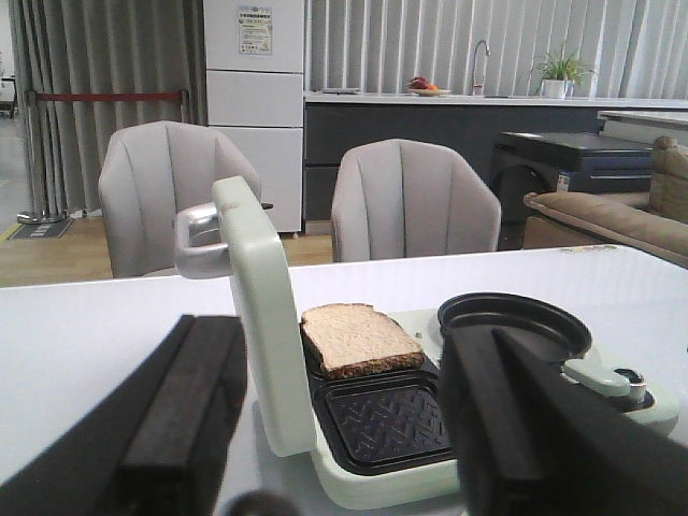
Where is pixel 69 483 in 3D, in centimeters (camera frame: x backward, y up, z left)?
(-6.2, -2.9, 3.2)

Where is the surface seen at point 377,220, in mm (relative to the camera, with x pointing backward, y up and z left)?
(-1464, 37, -92)

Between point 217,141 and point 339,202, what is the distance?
576 millimetres

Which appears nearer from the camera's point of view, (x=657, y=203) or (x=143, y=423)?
(x=143, y=423)

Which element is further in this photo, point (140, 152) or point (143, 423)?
point (140, 152)

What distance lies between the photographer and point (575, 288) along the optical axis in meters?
0.901

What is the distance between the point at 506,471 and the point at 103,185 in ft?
5.208

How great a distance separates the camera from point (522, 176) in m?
2.287

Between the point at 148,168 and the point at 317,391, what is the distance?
4.365ft

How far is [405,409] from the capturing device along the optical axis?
1.560 ft

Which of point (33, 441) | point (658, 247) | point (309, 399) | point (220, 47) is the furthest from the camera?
point (220, 47)

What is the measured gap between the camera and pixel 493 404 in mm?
91

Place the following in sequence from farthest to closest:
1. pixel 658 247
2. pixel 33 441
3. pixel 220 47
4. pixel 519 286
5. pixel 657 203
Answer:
1. pixel 220 47
2. pixel 657 203
3. pixel 658 247
4. pixel 519 286
5. pixel 33 441

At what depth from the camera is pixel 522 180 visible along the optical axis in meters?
2.283

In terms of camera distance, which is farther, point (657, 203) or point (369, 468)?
point (657, 203)

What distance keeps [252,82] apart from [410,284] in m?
2.539

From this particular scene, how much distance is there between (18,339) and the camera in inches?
26.75

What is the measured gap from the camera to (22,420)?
52.9 centimetres

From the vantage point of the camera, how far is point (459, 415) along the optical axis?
10.0 cm

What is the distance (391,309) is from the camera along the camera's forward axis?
79.9 cm

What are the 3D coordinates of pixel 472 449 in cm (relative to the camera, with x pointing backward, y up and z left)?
(-9.3, -3.8, -2.2)

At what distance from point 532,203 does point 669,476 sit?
1976 millimetres

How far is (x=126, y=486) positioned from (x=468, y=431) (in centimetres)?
5.7
